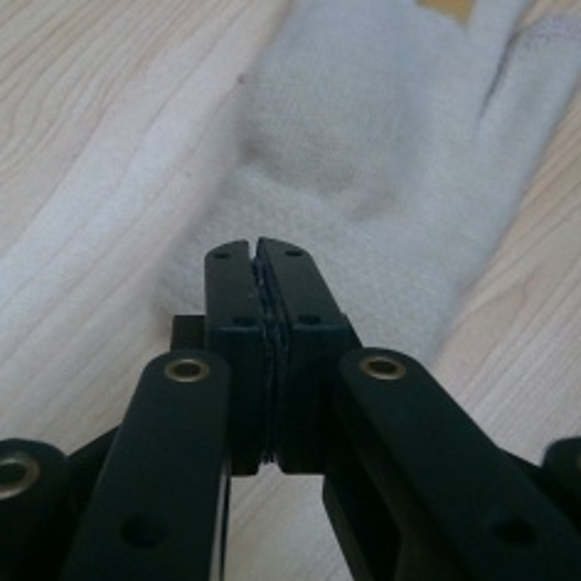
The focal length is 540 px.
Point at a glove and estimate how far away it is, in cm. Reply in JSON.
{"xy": [402, 104], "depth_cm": 17.7}
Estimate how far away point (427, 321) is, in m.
0.159
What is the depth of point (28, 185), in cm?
16.8
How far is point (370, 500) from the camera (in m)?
0.070
